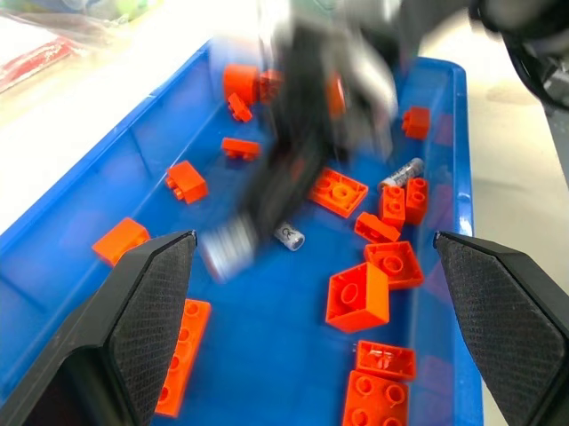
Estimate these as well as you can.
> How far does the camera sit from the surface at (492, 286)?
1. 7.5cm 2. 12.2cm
1. 7.5cm
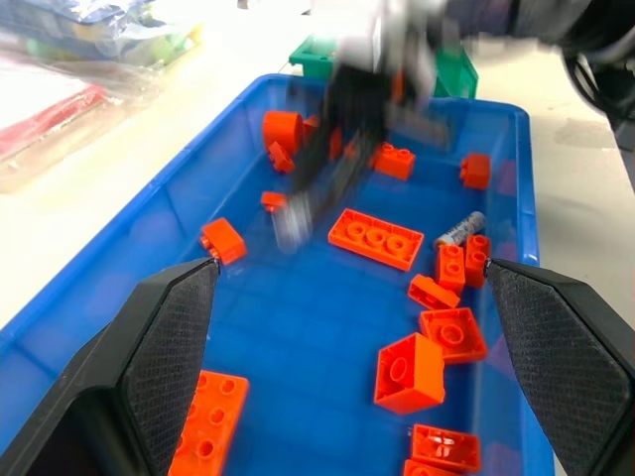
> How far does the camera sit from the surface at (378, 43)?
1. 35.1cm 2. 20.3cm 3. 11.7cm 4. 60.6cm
2. 20.3cm
